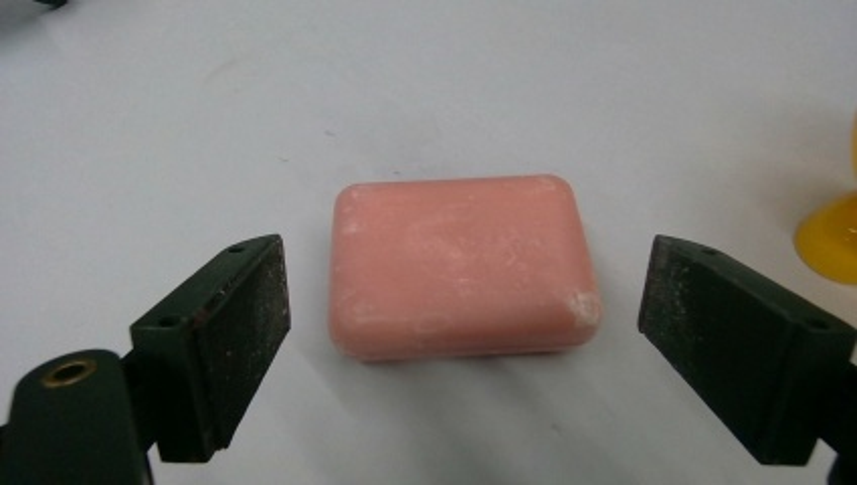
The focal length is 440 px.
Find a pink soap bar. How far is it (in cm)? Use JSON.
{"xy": [461, 277], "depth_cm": 12.3}
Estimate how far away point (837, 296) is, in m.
0.15
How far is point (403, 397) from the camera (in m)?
0.14
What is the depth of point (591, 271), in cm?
12.5
